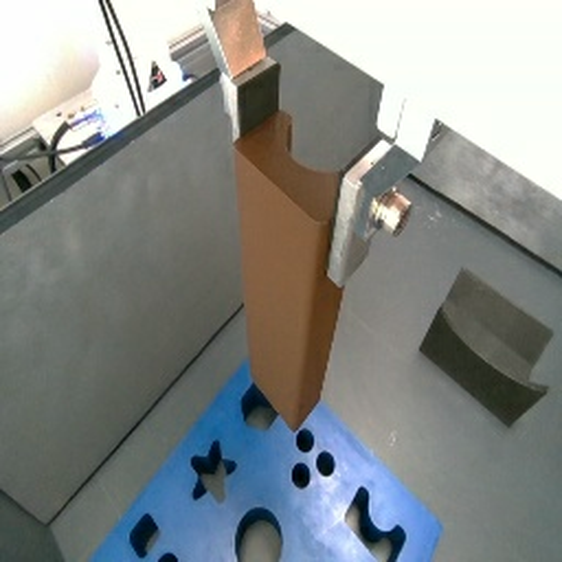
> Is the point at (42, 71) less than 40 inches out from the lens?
yes
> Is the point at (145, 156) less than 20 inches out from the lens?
yes
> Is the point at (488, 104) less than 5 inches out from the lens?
yes
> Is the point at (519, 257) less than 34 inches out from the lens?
yes
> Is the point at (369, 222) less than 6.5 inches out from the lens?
yes
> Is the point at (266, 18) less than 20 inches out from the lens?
no
